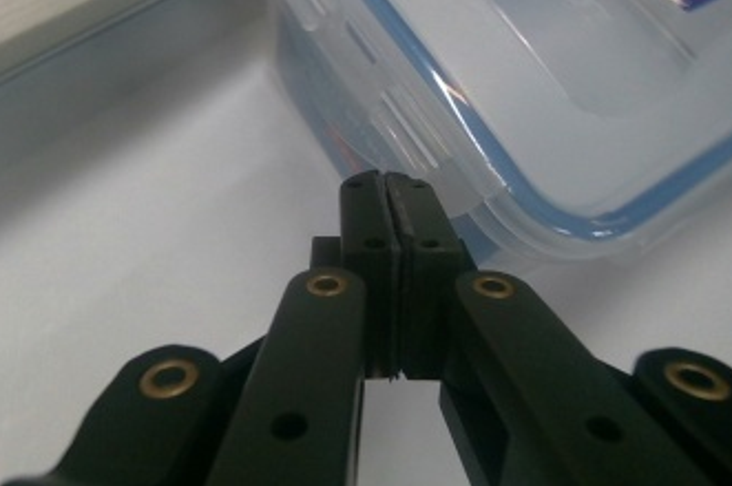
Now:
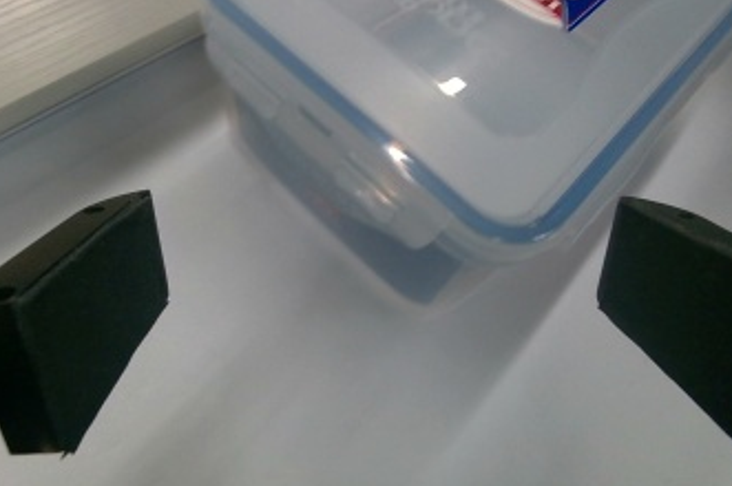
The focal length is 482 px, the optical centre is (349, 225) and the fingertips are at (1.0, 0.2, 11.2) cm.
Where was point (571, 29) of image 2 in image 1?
[689, 10]
